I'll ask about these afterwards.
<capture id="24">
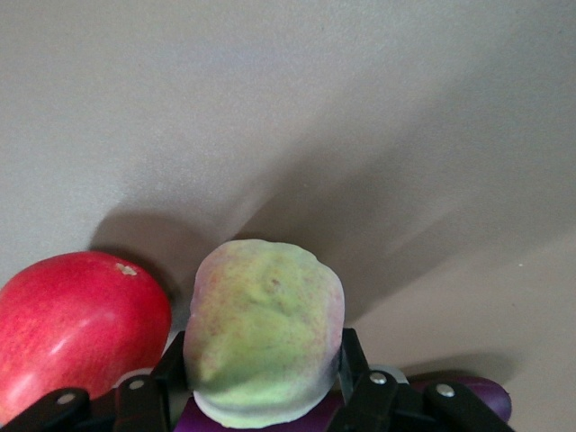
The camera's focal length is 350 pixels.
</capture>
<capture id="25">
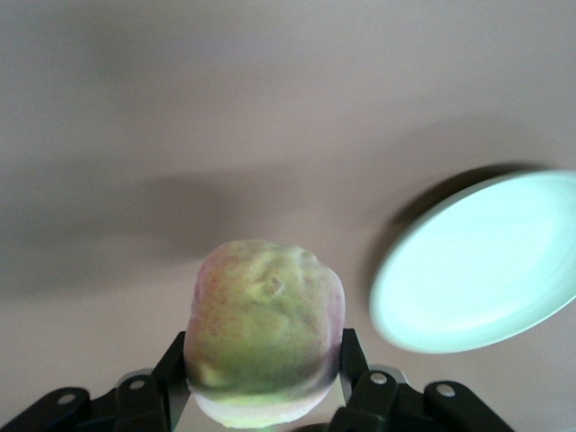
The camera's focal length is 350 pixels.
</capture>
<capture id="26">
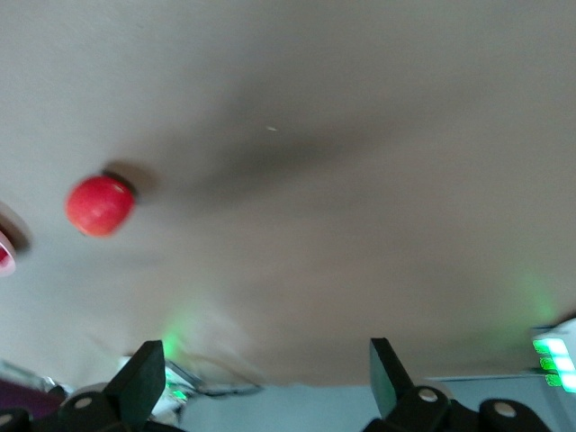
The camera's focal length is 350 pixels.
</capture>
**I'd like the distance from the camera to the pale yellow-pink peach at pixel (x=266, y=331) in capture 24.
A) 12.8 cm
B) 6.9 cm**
A

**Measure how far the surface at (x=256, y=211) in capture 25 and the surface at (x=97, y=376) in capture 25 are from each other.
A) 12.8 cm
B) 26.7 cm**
B

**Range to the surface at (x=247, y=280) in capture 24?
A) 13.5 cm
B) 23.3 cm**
A

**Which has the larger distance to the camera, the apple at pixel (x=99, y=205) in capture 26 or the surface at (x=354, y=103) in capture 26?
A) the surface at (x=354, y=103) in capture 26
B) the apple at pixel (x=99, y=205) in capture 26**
B

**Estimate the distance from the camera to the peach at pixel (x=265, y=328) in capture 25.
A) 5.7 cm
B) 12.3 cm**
B

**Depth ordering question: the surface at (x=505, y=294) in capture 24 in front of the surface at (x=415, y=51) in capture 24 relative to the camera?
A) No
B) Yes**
A

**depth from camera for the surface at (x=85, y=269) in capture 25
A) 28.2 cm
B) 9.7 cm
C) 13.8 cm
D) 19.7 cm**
A

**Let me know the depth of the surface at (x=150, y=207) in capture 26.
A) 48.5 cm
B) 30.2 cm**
A

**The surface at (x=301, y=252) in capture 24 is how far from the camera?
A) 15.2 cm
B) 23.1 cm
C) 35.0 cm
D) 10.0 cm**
A

